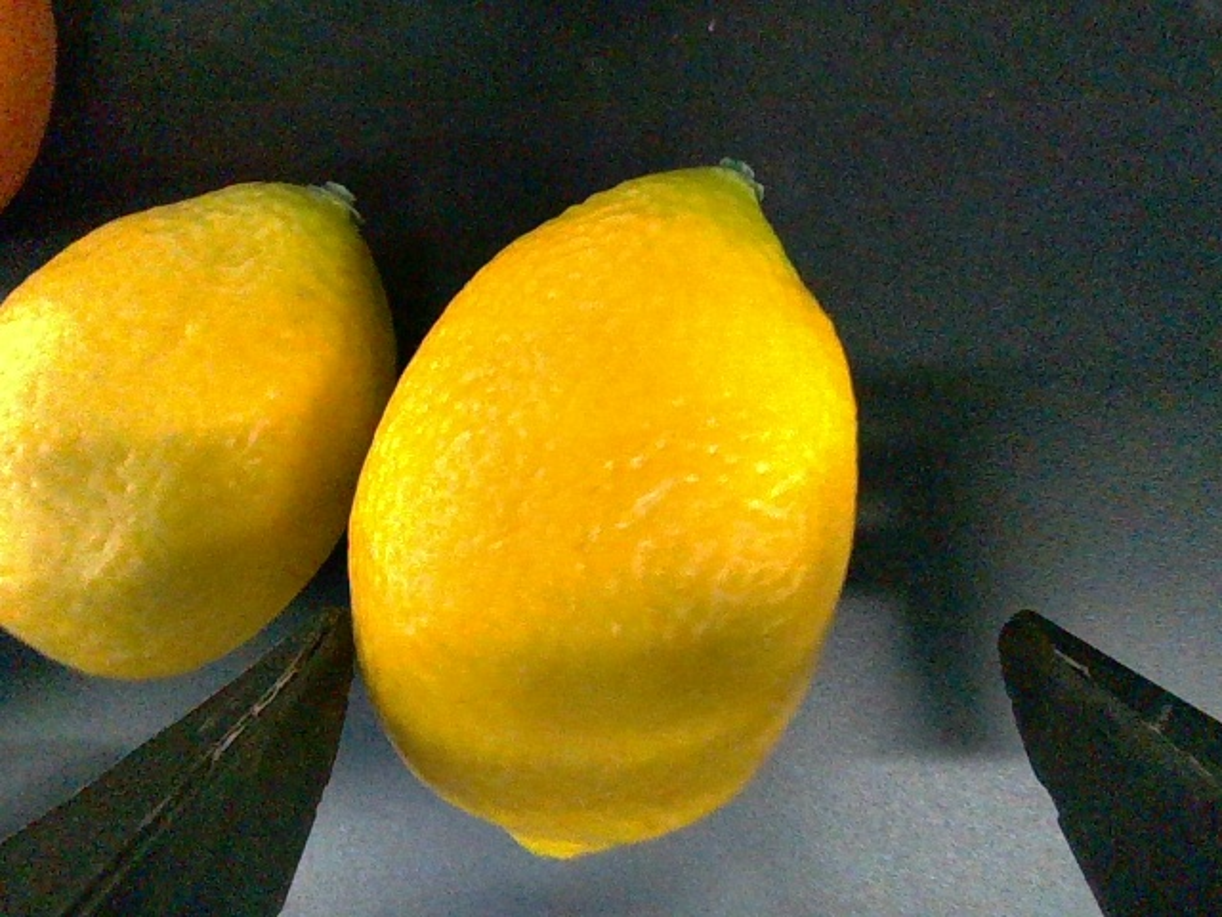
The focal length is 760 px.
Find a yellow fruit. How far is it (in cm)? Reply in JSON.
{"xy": [182, 423], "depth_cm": 9.2}
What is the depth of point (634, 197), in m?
0.09
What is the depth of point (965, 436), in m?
0.13
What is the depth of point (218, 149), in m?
0.15
